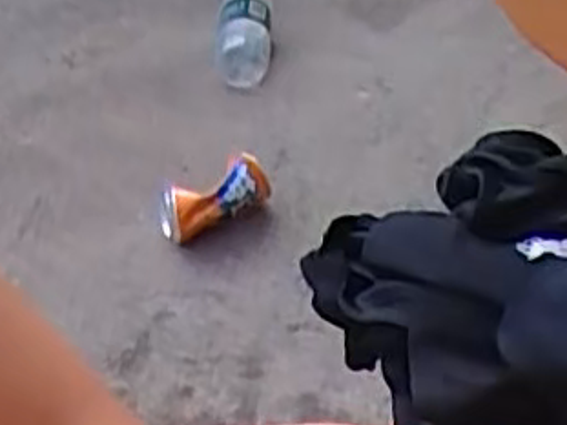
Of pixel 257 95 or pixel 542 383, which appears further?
pixel 257 95

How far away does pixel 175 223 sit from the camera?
1015mm

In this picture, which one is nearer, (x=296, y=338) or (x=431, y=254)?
(x=431, y=254)

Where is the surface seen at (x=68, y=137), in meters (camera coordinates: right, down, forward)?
(-0.223, -0.078, 1.131)

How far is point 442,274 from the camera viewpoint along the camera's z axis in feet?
1.73

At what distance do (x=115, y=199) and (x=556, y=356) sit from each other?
661 mm

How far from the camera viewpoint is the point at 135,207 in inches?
41.64

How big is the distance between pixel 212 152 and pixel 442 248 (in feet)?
1.84

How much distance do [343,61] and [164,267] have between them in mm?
333

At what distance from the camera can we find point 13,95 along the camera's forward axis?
1.21m

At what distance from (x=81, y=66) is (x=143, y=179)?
9.81 inches

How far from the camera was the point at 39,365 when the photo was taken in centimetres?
27.9

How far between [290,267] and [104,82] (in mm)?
366

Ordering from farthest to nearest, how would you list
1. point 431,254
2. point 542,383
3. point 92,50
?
point 92,50, point 431,254, point 542,383

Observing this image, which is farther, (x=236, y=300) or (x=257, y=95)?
(x=257, y=95)

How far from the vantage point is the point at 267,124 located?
1.16 m

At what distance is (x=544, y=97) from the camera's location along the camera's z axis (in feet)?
3.57

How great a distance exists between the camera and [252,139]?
44.96 inches

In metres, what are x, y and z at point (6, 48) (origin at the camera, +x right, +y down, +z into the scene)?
(-0.325, -0.192, 1.276)

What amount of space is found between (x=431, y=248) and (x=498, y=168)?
53 mm

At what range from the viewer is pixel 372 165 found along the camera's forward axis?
111.4 centimetres

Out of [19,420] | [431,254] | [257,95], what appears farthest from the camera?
[257,95]

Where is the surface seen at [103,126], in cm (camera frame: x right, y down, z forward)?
(-19.3, -9.2, 116.4)
